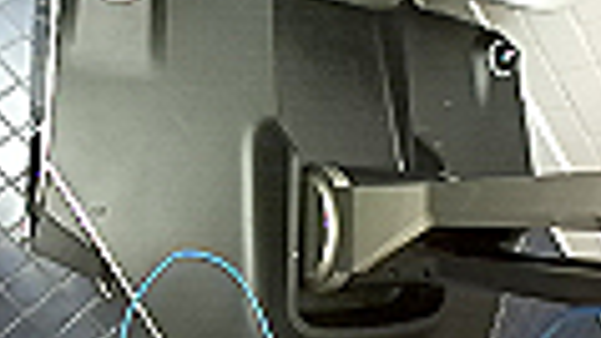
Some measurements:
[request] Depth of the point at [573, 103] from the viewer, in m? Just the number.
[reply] 0.925
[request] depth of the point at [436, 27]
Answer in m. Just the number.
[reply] 0.640
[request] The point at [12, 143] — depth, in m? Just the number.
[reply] 0.615
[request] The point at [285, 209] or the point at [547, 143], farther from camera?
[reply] point at [547, 143]
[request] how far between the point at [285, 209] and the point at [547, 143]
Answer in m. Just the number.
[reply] 0.820
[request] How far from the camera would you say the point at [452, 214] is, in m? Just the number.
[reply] 0.314
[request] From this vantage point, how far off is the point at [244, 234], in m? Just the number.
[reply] 0.440
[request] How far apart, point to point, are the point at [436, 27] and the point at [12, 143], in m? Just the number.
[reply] 0.613
